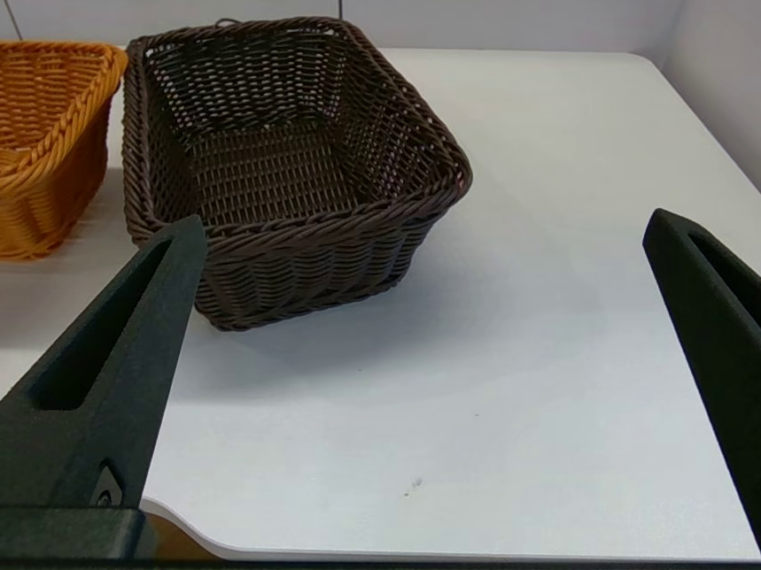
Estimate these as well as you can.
Query: How far off is the dark brown basket from whoever took this picture in cm? Format: JSON
Result: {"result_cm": 53.9}
Query: Can I get the width of the dark brown basket in cm? Format: JSON
Result: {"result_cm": 20.5}
